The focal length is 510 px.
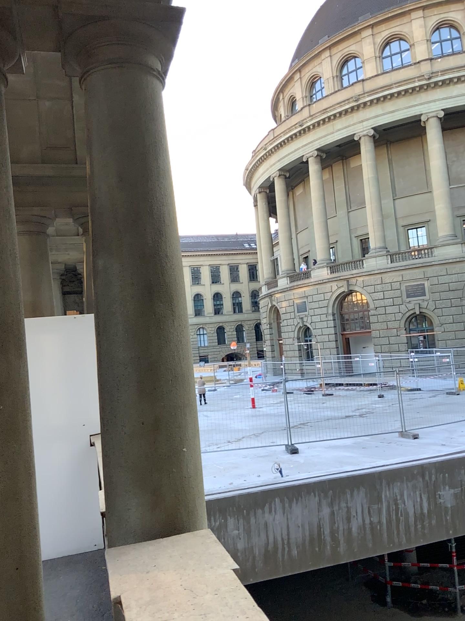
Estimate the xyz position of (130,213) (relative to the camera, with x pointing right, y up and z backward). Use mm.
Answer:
(-410, 367, -2094)

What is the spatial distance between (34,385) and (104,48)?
11.1 ft

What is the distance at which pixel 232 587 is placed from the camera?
149 cm

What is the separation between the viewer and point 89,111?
222cm

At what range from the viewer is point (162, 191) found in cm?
222

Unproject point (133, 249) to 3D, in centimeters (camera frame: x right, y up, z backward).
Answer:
(-40, 22, -208)

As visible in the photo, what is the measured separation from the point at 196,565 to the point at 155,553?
21 centimetres

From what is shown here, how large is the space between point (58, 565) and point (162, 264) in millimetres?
3302

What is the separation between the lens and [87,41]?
2162 millimetres

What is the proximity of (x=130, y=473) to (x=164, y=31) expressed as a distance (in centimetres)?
186

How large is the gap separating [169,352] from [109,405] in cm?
32

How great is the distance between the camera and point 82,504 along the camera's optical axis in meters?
4.61

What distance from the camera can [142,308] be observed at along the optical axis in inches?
81.4

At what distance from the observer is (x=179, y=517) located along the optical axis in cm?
201

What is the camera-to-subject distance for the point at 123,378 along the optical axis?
203cm

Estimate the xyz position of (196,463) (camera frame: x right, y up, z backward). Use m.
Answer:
(-0.14, -0.65, -2.09)

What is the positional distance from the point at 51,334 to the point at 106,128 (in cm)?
307

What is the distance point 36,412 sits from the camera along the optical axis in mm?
4617
